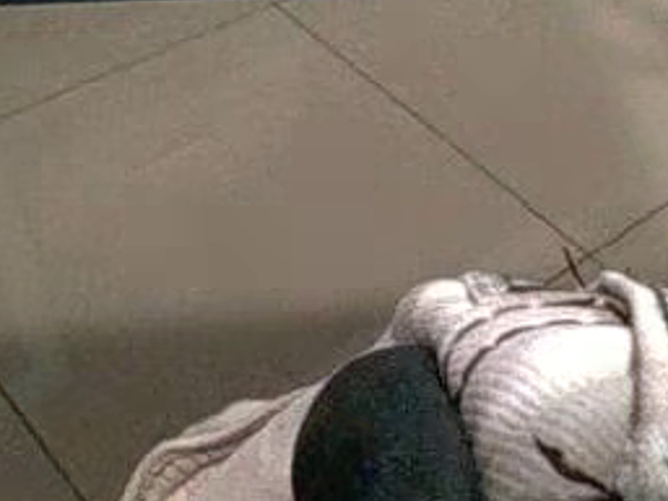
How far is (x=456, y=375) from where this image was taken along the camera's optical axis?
77 millimetres

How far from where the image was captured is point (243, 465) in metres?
0.11

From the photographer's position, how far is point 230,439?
11.5cm

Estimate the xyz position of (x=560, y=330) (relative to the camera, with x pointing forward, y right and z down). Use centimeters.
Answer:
(7.7, 1.7, 0.6)

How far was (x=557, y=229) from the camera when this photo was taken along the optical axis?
46.70 inches

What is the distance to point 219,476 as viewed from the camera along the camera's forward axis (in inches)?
4.34

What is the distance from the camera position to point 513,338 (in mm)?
77

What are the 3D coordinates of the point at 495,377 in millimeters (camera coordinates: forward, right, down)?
(73, 11, 9)

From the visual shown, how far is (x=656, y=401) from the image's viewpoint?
0.223 feet

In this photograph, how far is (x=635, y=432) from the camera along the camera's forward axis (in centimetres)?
6.6

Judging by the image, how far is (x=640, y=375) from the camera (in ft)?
0.23

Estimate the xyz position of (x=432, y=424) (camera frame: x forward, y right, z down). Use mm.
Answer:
(72, 7, 12)
